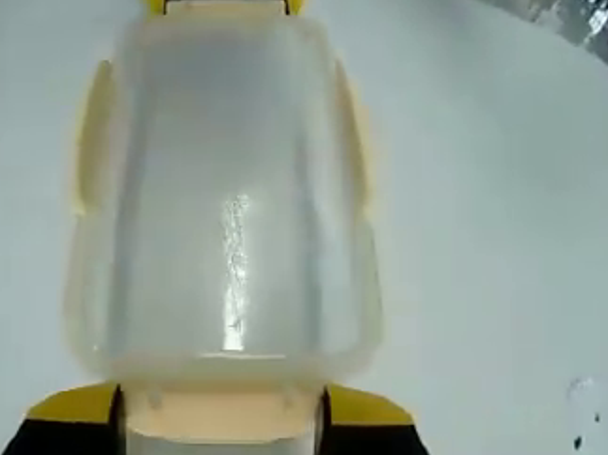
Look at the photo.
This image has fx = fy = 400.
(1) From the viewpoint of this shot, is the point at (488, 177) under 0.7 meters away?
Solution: Yes
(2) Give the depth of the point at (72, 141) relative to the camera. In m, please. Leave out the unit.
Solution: 0.215
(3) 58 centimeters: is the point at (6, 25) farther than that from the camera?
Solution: No
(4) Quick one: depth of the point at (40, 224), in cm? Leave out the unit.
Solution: 19.0
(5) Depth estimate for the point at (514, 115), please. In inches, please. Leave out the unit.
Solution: 13.5
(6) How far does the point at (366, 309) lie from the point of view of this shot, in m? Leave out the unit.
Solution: 0.219
